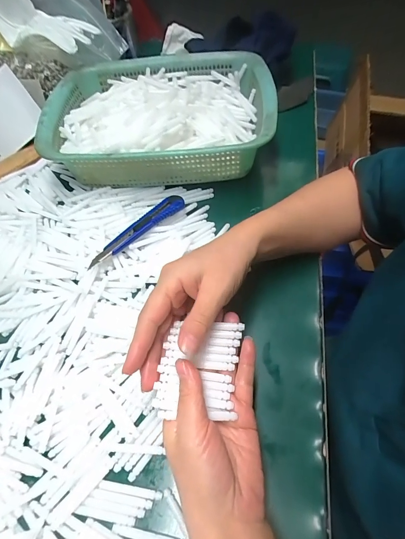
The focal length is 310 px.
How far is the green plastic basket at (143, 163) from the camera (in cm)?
43.9
